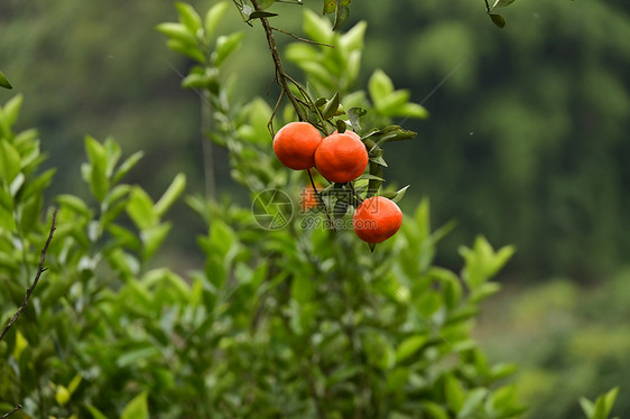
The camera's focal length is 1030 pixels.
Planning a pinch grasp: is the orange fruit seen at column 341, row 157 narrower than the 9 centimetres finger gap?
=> yes
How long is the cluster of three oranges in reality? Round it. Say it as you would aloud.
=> fifteen centimetres
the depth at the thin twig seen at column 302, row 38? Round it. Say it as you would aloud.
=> one hundred one centimetres
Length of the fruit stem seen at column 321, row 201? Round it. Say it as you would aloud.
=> seven centimetres
